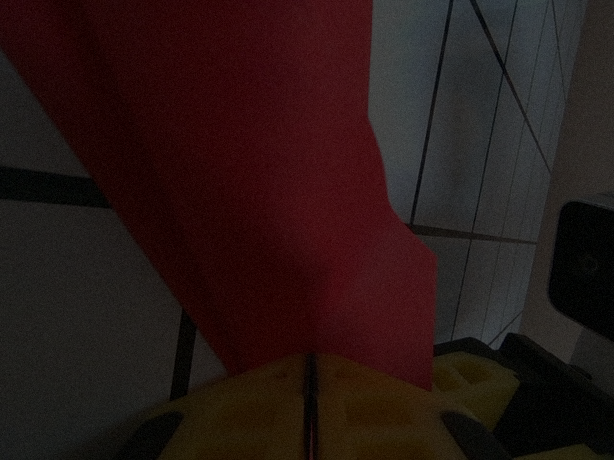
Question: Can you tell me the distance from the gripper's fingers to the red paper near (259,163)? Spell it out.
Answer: five centimetres

